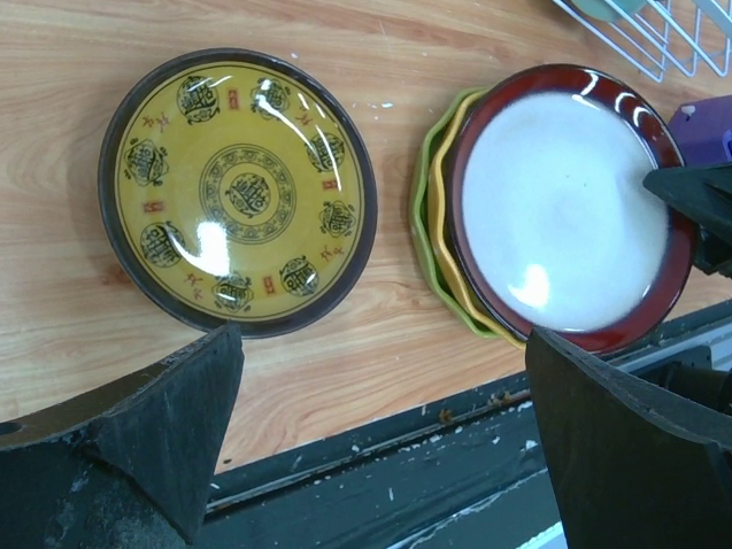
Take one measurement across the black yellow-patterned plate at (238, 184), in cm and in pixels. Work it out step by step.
True span: about 14.9 cm
Edge pixels: (100, 192), (375, 192)
Span in the image = 375 - 100 = 275 px
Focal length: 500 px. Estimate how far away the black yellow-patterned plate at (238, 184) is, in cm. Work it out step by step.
Distance from the camera = focal length * true span / span in the image = 500 * 14.9 / 275 = 27.1 cm
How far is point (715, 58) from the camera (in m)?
0.620
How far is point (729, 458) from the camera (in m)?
0.062
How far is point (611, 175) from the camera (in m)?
0.366
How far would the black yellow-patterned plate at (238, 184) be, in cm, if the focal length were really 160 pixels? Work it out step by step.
Distance from the camera = focal length * true span / span in the image = 160 * 14.9 / 275 = 8.7 cm
